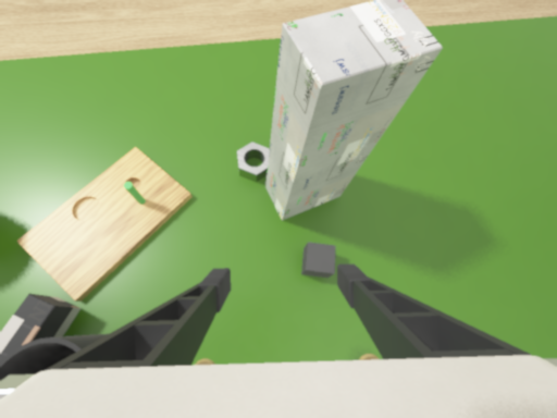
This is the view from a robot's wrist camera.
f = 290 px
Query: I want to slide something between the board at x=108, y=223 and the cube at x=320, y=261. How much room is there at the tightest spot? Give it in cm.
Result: 14.3
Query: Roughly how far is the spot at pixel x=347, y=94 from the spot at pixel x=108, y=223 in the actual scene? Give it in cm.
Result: 27.8
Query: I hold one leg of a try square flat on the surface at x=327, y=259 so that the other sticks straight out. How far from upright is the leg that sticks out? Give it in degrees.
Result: 0
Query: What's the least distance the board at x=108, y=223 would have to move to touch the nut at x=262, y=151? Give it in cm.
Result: 6.1
